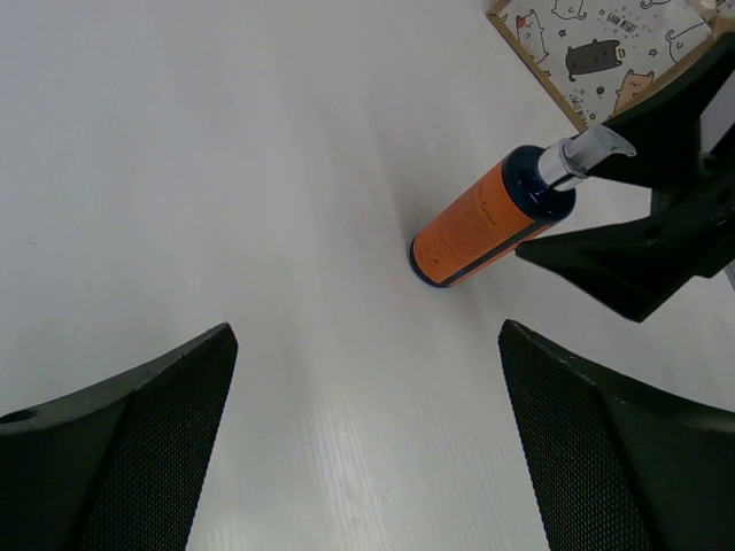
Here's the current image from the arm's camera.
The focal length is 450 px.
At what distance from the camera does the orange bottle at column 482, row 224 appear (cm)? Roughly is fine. Roughly 31 centimeters.
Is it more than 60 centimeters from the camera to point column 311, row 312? Nope.
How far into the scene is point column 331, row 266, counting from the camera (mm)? Roughly 355 millimeters.
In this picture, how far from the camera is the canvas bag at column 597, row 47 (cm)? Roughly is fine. Roughly 52 centimeters.
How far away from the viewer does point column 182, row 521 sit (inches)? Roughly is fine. Roughly 4 inches.
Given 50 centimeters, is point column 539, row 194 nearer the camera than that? Yep.
